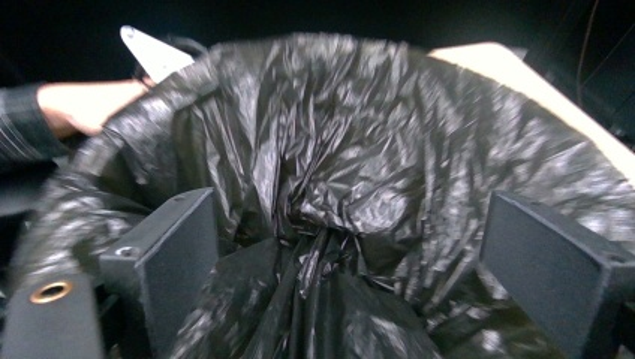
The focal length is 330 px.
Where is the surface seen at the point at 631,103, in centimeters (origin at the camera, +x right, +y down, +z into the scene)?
(120.6, -28.9, 124.4)

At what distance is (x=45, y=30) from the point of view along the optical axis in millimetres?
941

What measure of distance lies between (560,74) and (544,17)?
251 millimetres

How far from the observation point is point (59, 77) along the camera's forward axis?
105.7 cm

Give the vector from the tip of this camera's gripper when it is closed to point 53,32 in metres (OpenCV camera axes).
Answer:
(-0.782, -0.438, 0.835)

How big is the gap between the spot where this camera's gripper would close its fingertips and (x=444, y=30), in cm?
137.6

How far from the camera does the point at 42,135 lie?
1.073ft

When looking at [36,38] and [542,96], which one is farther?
[36,38]

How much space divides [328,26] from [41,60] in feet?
3.018

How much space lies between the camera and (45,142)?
33.2 cm

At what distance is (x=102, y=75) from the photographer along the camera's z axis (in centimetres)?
108.2

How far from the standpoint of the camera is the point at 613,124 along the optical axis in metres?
1.321

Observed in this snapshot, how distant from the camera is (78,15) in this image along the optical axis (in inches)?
36.54

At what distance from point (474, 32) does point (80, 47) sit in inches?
55.17

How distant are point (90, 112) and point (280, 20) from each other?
2.909 feet

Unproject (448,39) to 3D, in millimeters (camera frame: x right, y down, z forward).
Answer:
(527, -560, 1297)

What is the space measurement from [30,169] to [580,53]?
1713 millimetres

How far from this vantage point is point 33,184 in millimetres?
360

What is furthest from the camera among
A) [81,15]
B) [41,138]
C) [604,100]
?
[604,100]

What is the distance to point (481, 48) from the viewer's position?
21.93 inches

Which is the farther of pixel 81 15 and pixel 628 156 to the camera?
pixel 81 15

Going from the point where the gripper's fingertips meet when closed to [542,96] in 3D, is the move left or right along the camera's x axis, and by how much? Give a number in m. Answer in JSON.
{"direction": "right", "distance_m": 0.323}

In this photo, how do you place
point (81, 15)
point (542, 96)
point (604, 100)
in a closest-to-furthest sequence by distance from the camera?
1. point (542, 96)
2. point (81, 15)
3. point (604, 100)

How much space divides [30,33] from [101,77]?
0.643 feet

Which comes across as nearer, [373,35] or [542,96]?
[542,96]

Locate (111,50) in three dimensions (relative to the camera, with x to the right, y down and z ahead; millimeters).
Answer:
(-649, -409, 1021)
